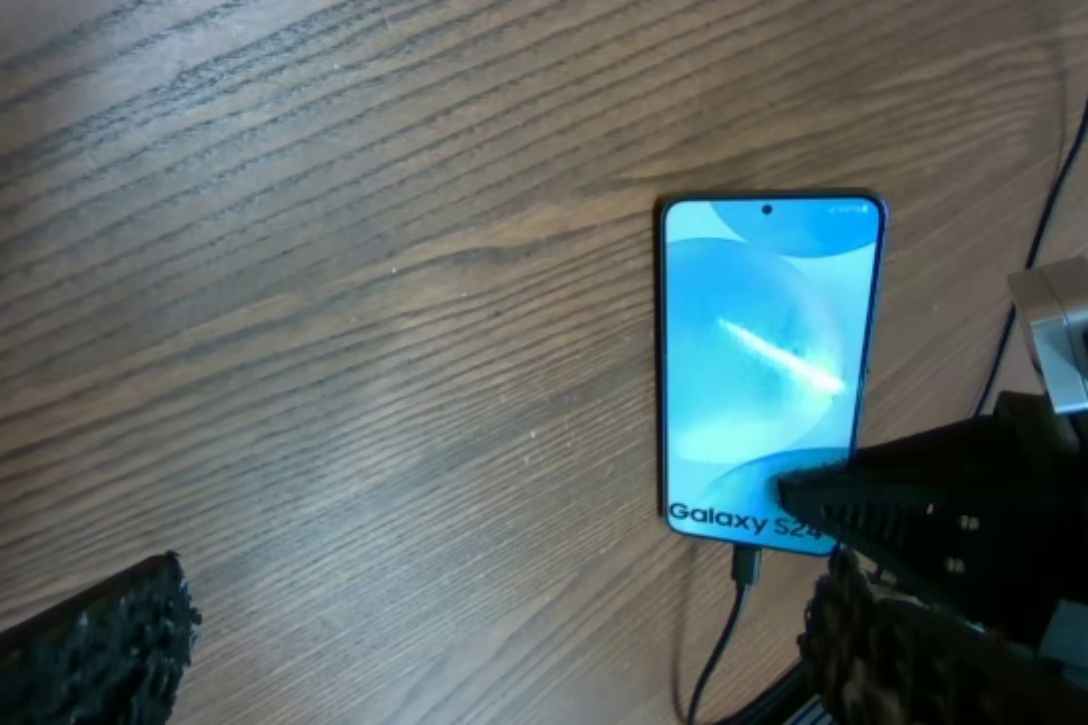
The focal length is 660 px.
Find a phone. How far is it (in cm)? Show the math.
Location: (768, 254)
Edges: (659, 373), (865, 373)
Span in the image = 865 − 659 = 206 px
True span ≈ 7.7 cm
Depth = focal length × true span / span in the image = 660 × 7.7 / 206 = 24.7 cm
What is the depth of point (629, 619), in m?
0.32
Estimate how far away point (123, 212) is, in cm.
15.9
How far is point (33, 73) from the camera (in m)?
0.14
